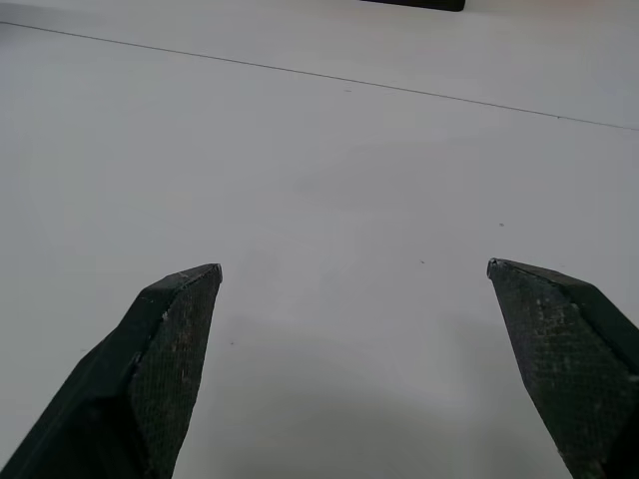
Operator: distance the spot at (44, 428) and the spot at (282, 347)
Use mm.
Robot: It's about 69 mm.
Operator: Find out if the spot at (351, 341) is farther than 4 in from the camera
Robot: Yes.
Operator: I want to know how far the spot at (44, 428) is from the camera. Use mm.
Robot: Its depth is about 56 mm.
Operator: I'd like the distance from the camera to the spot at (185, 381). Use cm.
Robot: Its depth is about 7.7 cm.
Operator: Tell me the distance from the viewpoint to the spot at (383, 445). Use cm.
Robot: I'd say 10.2 cm.
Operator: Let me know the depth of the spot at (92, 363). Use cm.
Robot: Roughly 6.1 cm from the viewpoint.
